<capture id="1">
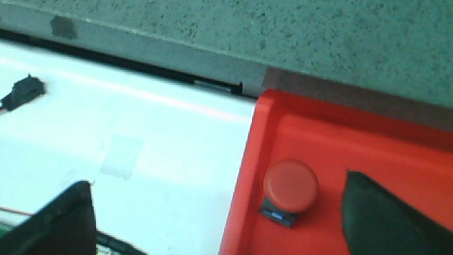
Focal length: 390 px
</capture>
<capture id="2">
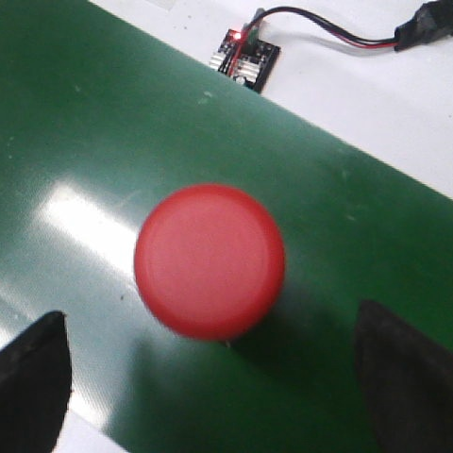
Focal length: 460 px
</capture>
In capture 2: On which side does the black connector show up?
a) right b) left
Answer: a)
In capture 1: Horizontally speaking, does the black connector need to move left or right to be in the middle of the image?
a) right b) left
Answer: a)
